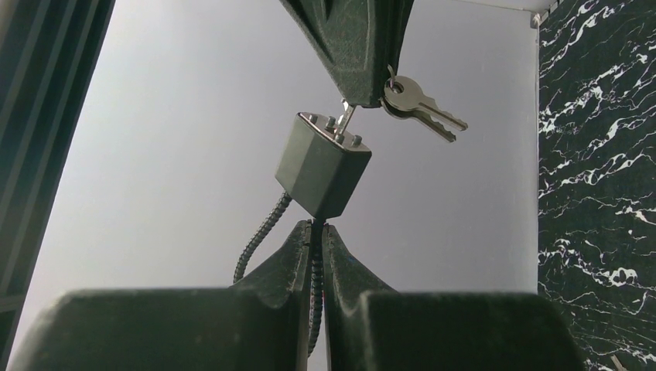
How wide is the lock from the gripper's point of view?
1.3 inches
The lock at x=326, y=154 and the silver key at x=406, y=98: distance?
1.4 inches
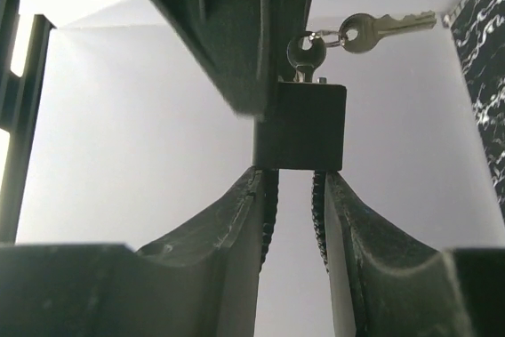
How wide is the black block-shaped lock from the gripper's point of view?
1.2 inches
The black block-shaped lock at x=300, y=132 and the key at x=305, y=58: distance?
1.1 inches
